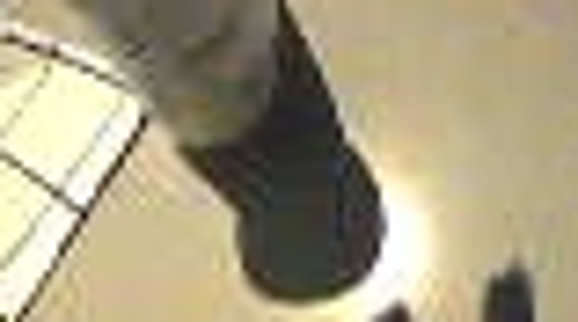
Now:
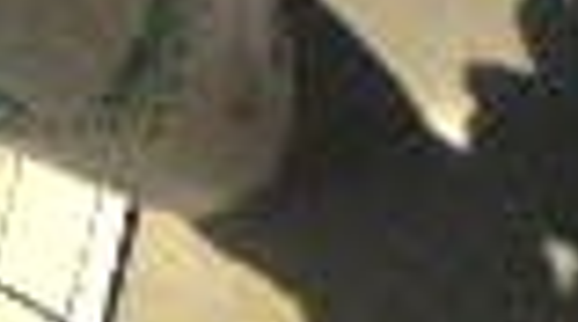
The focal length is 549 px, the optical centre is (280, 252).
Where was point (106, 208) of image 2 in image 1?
[119, 120]
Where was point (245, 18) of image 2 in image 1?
[264, 38]
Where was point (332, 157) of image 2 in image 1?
[283, 135]
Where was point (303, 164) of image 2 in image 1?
[264, 134]
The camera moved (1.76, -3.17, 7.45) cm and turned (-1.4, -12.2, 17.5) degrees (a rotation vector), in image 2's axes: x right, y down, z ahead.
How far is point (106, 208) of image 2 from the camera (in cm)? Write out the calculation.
In image 1: (119, 120)
Lens distortion: small
Corrected for the turn = (119, 120) rotated by (1.4, 12.2, -17.5) degrees = (206, 147)
Shift in x = 206 - 106 = 100 px
Pixels from centre = 206 - 280 = -74 px
Depth = (focal length * move right - pixels from centre * move ahead) / shift = (549 * 1.76 - (-74) * 7.45) / 100 = (966.24 - (-551.3)) / 100 = 1517.54 / 100 = 15.2 cm
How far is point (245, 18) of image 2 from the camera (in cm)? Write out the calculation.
In image 1: (264, 38)
Lens distortion: too large to triangulate
Estimated depth ≈ 10.9 cm
